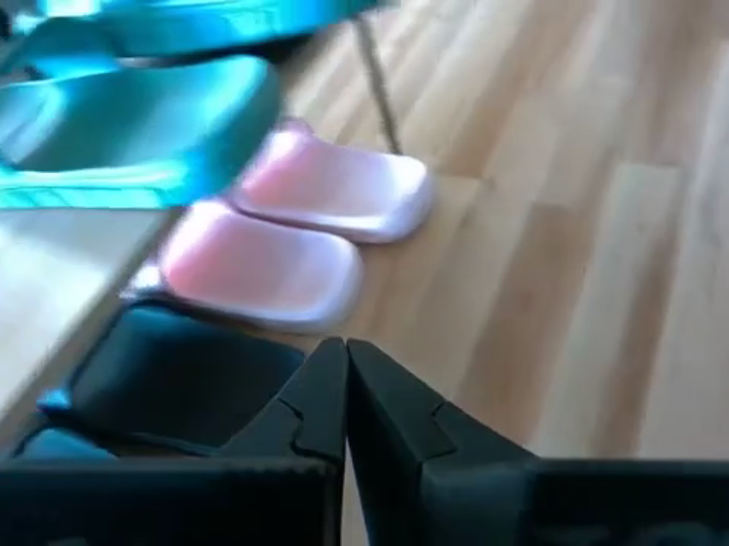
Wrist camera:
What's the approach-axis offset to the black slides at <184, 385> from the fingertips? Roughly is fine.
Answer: 19cm
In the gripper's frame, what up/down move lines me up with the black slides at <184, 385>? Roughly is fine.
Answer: 12cm down
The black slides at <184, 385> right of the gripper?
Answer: no
